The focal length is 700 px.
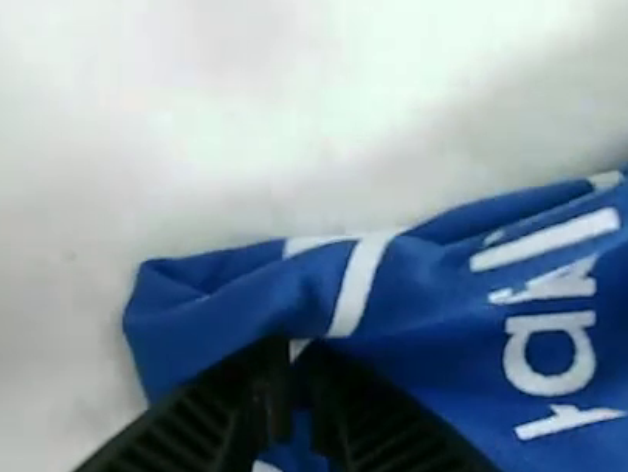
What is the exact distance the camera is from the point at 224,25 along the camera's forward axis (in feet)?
0.351

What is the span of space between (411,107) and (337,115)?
0.012 metres

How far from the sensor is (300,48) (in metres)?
0.108

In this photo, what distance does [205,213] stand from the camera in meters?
0.116

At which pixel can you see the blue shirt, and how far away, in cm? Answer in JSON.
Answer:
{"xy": [569, 339], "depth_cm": 11.8}

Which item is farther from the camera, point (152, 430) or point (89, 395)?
point (89, 395)

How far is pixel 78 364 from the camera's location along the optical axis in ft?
0.409

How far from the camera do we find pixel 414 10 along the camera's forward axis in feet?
0.349

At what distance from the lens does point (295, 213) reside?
4.56 inches

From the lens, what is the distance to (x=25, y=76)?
109 millimetres

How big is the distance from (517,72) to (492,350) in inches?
1.80

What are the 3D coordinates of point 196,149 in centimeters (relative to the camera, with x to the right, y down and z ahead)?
(-1.9, -1.4, 11.3)

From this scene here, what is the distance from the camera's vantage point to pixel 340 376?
0.116 meters

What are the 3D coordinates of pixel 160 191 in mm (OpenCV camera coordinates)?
(-25, -7, 115)

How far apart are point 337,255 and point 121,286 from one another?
38 mm

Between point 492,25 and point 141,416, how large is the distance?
0.260ft
